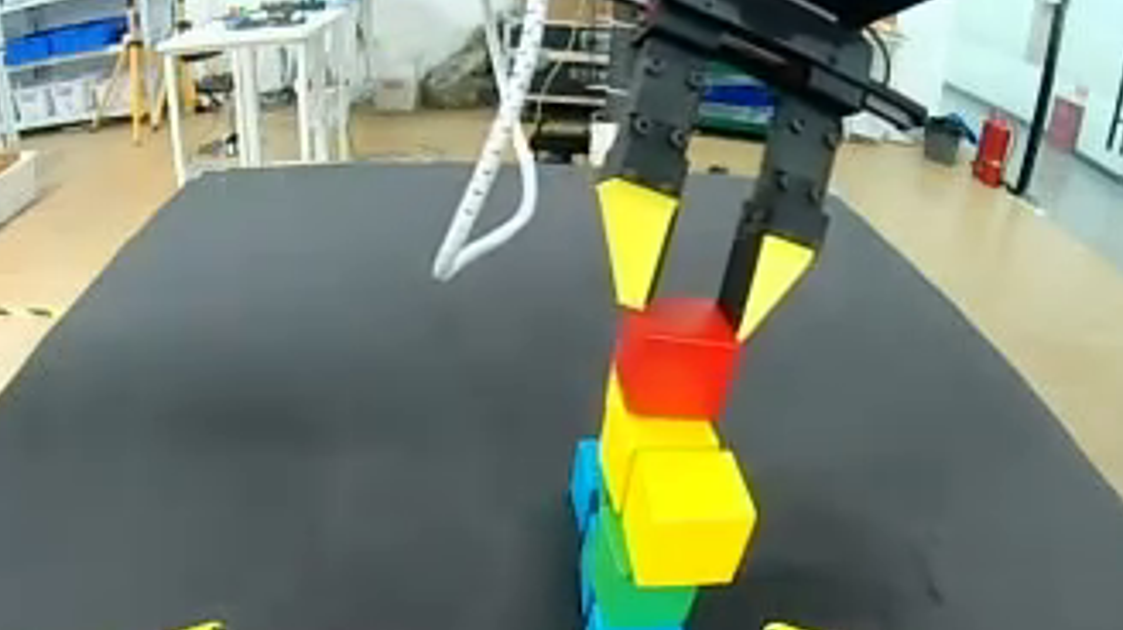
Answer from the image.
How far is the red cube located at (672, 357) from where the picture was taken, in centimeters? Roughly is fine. Approx. 22 centimeters
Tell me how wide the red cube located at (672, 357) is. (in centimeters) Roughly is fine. Approx. 4 centimeters
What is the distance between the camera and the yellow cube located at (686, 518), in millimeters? Approx. 192 millimeters
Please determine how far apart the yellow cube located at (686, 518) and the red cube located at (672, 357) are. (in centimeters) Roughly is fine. Approx. 5 centimeters
